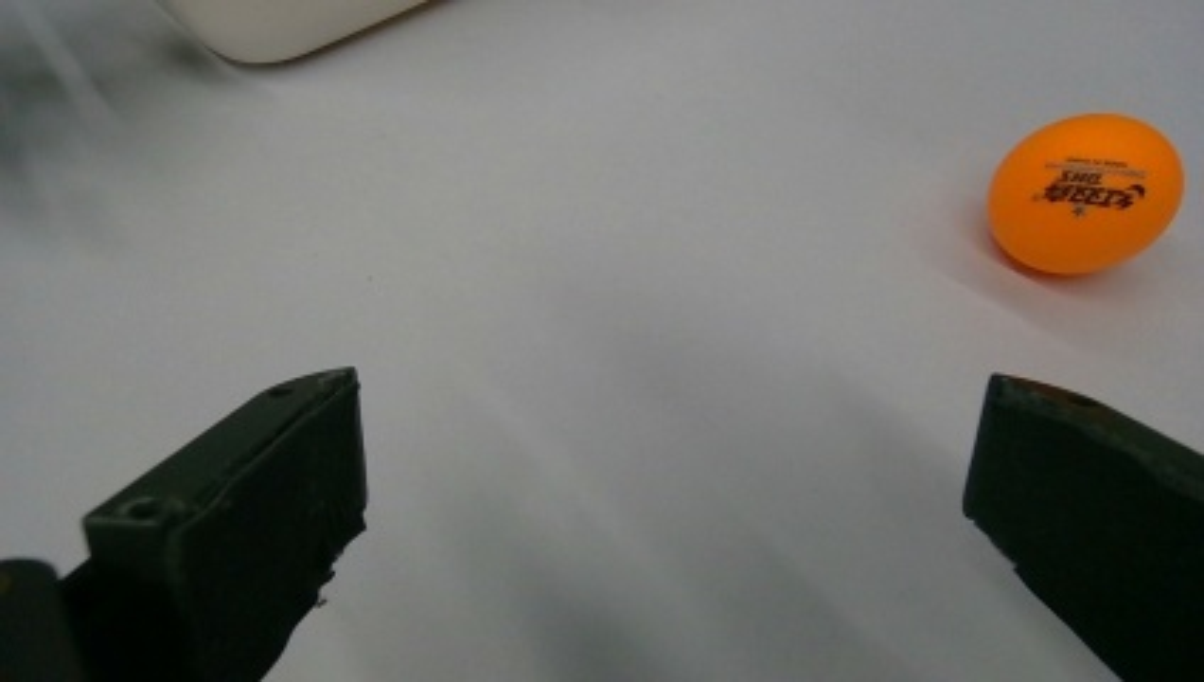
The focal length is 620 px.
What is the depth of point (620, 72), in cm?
24.4
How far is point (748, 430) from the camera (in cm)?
14.6
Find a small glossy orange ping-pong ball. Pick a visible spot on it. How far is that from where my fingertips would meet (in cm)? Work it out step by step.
Where the fingertips would meet: pixel (649, 376), depth ~ 11.2 cm
Small glossy orange ping-pong ball: pixel (1086, 197), depth ~ 14.4 cm
Ahead = object depth - fingertip depth = 14.4 - 11.2 = 3.2 cm
Right of the fingertips ~ 10.6 cm
Down from the fingertips ~ -4.0 cm
Total distance = sqrt(ahead**2 + right**2 + down**2) = sqrt(3.2**2 + 10.6**2 + (-4.0)**2) = 11.8 cm
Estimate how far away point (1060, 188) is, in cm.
14.7
